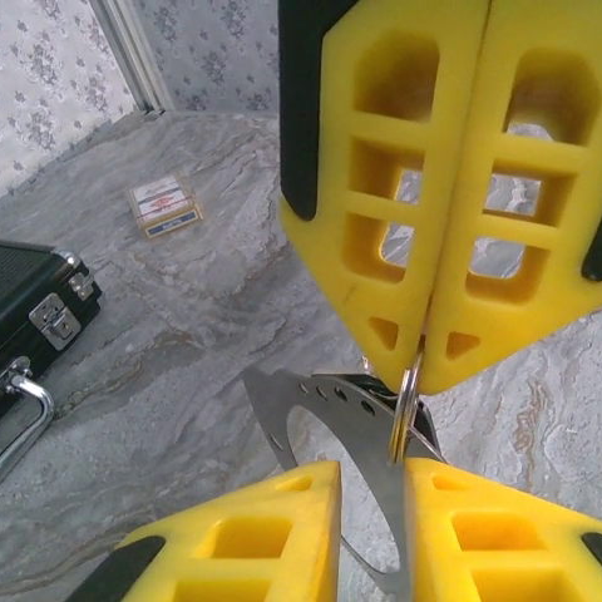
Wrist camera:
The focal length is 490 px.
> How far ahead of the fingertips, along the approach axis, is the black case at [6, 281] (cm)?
Around 26 cm forward.
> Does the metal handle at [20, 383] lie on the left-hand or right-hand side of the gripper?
Pretty sure it's left.
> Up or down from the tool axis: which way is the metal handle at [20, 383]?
Move the gripper down.
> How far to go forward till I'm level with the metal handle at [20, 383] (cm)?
21 cm forward.
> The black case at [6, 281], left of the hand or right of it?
Should be left.
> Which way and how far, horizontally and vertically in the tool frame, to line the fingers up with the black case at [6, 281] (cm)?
It's 27 cm left and 7 cm down.
